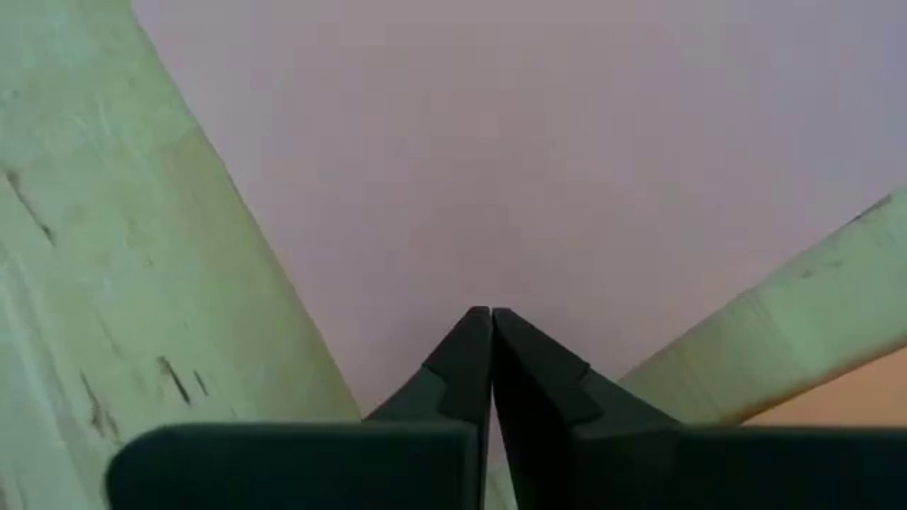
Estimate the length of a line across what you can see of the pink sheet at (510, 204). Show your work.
Actual size: about 16.1 cm
Endpoints: (248, 204), (869, 204)
Size in the image = 869 - 248 = 621 px
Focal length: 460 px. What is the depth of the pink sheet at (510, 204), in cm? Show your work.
Depth = focal length * actual size / size in the image = 460 * 16.1 / 621 = 11.9 cm
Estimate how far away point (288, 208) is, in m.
0.12
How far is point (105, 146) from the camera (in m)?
0.13
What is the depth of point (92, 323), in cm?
12.0
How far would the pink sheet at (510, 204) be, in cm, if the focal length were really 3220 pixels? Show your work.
Depth = focal length * actual size / size in the image = 3220 * 16.1 / 621 = 83.5 cm
